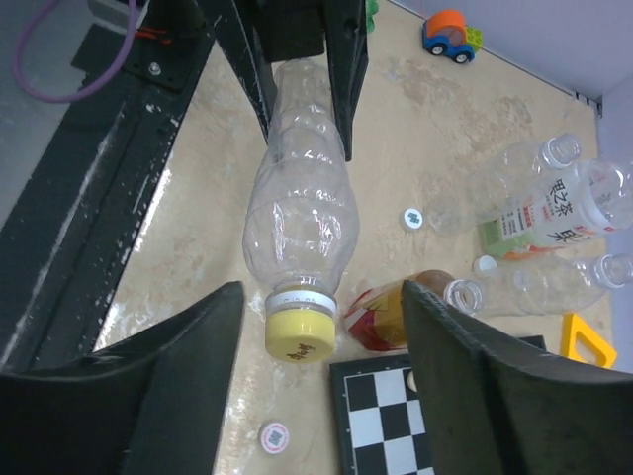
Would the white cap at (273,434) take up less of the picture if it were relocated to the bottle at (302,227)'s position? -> no
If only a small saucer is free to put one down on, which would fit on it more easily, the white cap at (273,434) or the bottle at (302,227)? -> the white cap
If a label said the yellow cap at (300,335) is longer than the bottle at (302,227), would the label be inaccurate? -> yes
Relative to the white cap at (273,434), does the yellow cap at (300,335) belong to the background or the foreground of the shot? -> the foreground
